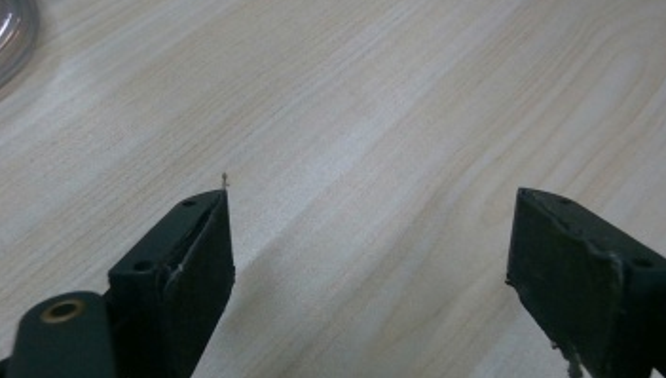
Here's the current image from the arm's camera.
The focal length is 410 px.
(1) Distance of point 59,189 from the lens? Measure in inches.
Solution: 5.0 in.
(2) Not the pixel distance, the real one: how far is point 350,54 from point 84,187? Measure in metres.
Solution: 0.100 m.
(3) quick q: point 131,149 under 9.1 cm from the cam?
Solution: No.
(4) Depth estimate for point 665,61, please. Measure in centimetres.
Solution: 15.7 cm.
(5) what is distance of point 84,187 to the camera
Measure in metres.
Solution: 0.129 m.
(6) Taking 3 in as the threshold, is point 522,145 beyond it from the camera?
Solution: Yes.
